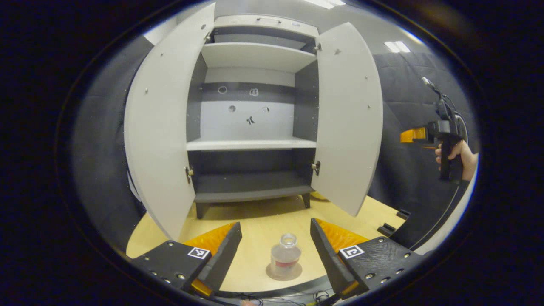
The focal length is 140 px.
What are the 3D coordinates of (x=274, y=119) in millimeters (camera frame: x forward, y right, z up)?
(708, 13, 218)

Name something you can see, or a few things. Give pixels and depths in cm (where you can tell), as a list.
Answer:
- cabinet (253, 127): 69.0 cm
- round coaster (290, 276)
- desk (263, 221): 44.7 cm

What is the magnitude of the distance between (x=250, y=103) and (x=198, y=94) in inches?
10.82

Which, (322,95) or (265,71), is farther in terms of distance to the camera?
(265,71)

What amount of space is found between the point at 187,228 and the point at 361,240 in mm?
522

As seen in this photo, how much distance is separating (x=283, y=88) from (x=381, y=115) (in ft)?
1.898

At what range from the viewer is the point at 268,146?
444 mm

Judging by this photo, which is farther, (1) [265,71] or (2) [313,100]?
(1) [265,71]

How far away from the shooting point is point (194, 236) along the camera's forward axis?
1.063ft

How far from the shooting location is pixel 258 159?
707 millimetres

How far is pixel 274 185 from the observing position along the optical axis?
0.531 metres

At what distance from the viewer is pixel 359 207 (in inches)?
11.22

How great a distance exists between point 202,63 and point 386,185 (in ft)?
5.173

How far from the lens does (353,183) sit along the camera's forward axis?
0.313m

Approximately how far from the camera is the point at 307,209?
51.6 cm

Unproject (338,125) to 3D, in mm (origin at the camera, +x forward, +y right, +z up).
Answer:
(374, 205, 105)

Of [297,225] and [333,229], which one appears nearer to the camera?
[333,229]

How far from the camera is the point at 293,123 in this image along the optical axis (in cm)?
74.4
